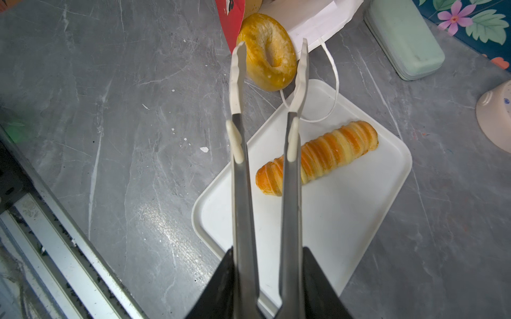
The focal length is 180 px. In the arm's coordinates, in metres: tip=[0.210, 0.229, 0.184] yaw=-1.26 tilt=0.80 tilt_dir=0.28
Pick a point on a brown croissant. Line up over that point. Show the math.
Brown croissant: at (332, 151)
Where the gripper would land: (265, 256)
Gap right in the image ≈ 0.103 m
Gap up in the image ≈ 0.105 m
Image right, in the arm's axes = (cos(yaw), sin(yaw)) = (cos(-1.26), sin(-1.26)) = (0.306, -0.952)
Image up, in the arm's axes = (-sin(yaw), cos(yaw)) = (0.952, 0.306)
Move = gap right × image right + gap up × image up = 0.103 × (0.306, -0.952) + 0.105 × (0.952, 0.306) = (0.131, -0.066) m
New position = tip + move = (0.210, 0.229) + (0.131, -0.066) = (0.341, 0.163) m
Distance to move = √(0.131² + (-0.066)²) = 0.147 m
Lined up before moving (within 0.02 m)? 0.147 ≥ 0.02, so no
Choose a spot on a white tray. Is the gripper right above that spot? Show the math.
White tray: at (346, 201)
Where the gripper would land: (265, 256)
Gap right in the image ≈ 0.130 m
Gap up in the image ≈ 0.041 m
Image right, in the arm's axes = (cos(yaw), sin(yaw)) = (cos(-1.26), sin(-1.26)) = (0.306, -0.952)
Image up, in the arm's axes = (-sin(yaw), cos(yaw)) = (0.952, 0.306)
Move = gap right × image right + gap up × image up = 0.130 × (0.306, -0.952) + 0.041 × (0.952, 0.306) = (0.079, -0.111) m
New position = tip + move = (0.210, 0.229) + (0.079, -0.111) = (0.289, 0.118) m
Distance to move = √(0.079² + (-0.111)²) = 0.136 m
Lined up (within 0.02 m)? 0.136 ≥ 0.02, so no
